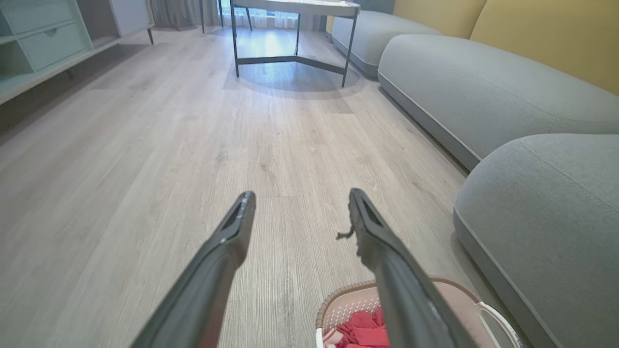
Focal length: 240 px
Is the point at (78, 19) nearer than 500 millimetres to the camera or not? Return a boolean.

False

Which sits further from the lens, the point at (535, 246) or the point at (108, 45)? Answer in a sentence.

Of the point at (108, 45) and the point at (535, 246), the more distant from the viewpoint is the point at (108, 45).

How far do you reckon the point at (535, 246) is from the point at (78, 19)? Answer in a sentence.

Measured point to point, the point at (535, 246) and the point at (78, 19) are 2035 millimetres apart.

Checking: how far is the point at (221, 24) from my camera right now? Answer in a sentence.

Judging by eye, the point at (221, 24) is 3173 millimetres from the camera.

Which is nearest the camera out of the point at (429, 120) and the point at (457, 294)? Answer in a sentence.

The nearer to the camera, of the point at (429, 120) and the point at (457, 294), is the point at (457, 294).

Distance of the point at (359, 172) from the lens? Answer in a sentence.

The distance from the camera to the point at (359, 172) is 891 millimetres.

